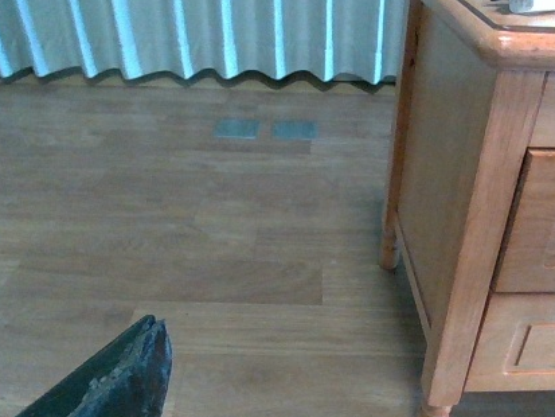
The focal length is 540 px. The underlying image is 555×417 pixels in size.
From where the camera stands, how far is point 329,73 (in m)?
1.849

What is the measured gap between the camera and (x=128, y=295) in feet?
3.047

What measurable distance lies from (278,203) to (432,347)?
644 mm

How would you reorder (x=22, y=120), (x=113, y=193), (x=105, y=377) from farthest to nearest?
1. (x=22, y=120)
2. (x=113, y=193)
3. (x=105, y=377)

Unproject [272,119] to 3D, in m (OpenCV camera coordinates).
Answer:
(-0.013, -0.262, 1.601)

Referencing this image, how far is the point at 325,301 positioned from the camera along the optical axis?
89.7cm

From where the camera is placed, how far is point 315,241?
1051 mm

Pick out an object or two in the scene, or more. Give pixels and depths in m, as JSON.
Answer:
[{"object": "wooden cabinet", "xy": [476, 170], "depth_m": 0.430}]

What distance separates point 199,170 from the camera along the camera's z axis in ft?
4.340

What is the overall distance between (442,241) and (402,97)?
293mm

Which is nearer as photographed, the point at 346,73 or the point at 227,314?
the point at 227,314

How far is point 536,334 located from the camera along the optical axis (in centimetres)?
52.8

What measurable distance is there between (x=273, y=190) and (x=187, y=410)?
0.611m

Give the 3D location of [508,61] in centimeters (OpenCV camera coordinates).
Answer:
(16.3, -10.4, 36.7)

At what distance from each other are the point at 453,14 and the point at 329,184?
2.686ft

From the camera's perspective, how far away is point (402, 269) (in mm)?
966

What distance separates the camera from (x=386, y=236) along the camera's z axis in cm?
93.6
